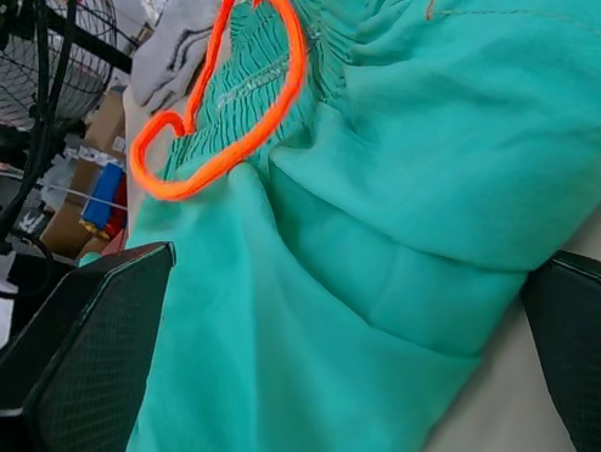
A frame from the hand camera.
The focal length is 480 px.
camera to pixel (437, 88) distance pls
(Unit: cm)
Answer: ~9.8 cm
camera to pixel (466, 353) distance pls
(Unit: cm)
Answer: ~9.4 cm
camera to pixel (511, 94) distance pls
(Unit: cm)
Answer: ~8.4 cm
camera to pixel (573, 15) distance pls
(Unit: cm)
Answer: ~7.7 cm
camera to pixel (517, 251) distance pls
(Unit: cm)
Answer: ~8.3 cm
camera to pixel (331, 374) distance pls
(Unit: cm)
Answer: ~10.0 cm
